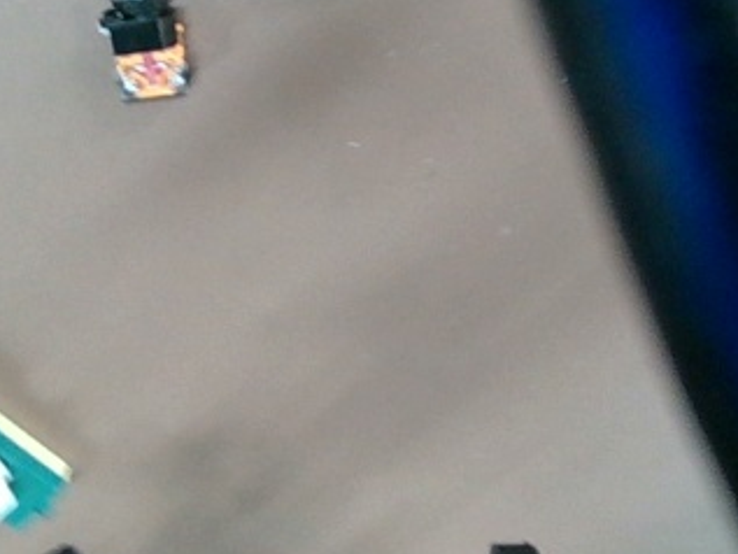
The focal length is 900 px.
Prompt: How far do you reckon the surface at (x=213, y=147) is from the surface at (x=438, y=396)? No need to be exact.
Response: 21 cm.

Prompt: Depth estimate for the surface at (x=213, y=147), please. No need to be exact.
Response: 49 cm.

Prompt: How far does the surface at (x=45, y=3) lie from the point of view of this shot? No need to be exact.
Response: 45 cm.

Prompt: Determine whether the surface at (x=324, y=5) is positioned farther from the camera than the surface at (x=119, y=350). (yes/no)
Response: No.

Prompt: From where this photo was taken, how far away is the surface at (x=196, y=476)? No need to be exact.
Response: 58 cm.

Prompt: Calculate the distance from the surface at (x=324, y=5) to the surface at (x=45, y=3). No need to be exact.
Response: 14 cm.

